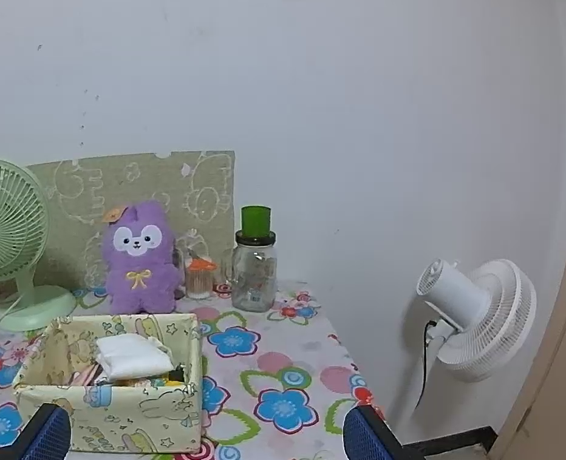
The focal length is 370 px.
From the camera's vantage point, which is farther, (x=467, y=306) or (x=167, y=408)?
(x=467, y=306)

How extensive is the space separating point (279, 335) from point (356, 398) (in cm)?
18.6

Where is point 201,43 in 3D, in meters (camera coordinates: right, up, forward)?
(-0.138, 0.377, 0.669)

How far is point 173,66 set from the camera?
0.669 meters

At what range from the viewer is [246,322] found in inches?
25.25

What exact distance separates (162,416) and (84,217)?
53.0cm

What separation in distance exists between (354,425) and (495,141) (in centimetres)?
98.5

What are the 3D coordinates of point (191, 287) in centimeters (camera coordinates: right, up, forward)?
(-17.9, -11.3, 71.4)

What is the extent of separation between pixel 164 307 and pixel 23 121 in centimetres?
49.2

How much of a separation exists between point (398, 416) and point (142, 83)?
1137 mm

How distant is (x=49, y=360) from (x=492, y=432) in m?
1.570

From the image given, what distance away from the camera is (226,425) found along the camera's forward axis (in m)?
0.394

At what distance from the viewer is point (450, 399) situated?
1.097 metres

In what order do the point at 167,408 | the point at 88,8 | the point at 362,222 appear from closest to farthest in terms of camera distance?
1. the point at 167,408
2. the point at 88,8
3. the point at 362,222

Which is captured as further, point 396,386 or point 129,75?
point 396,386

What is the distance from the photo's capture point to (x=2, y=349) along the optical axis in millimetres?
476

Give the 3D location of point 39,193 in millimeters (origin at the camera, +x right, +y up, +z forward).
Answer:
(-372, 74, 497)

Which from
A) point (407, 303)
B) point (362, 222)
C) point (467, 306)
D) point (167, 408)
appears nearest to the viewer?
point (167, 408)

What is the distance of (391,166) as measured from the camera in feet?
2.685

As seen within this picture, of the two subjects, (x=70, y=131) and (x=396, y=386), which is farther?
(x=396, y=386)

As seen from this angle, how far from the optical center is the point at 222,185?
75.2 cm

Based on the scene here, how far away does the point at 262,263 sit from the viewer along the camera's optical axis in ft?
2.171

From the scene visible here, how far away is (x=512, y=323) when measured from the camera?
0.635 metres
